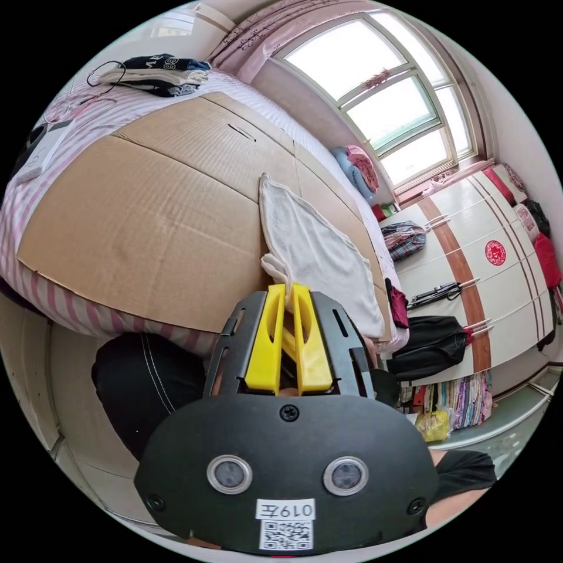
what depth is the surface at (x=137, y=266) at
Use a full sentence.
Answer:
The range from the camera to the surface at (x=137, y=266) is 20.0 cm.
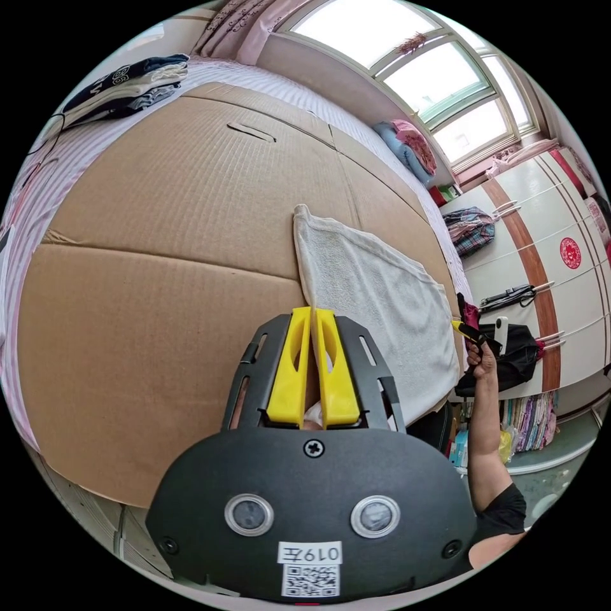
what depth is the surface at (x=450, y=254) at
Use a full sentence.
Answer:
The range from the camera to the surface at (x=450, y=254) is 132.8 cm.
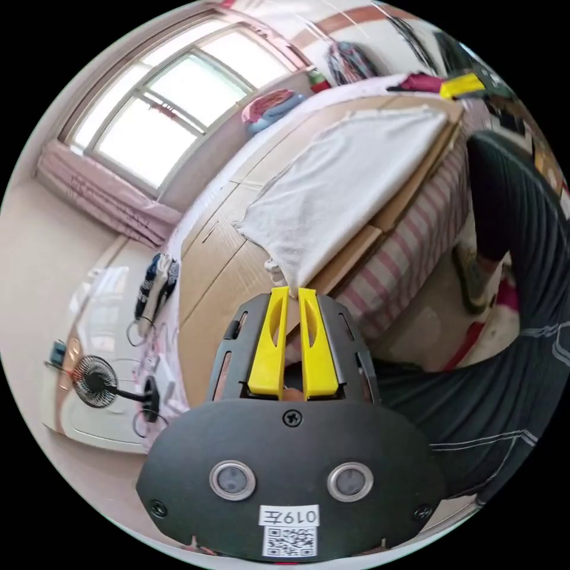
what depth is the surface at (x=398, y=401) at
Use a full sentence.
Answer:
The range from the camera to the surface at (x=398, y=401) is 19.6 cm.
